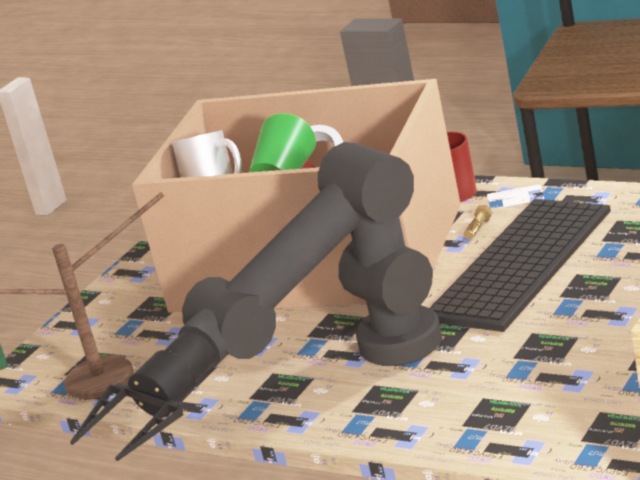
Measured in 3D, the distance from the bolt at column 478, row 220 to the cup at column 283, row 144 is 1 foot.
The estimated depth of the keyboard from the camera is 8 feet.
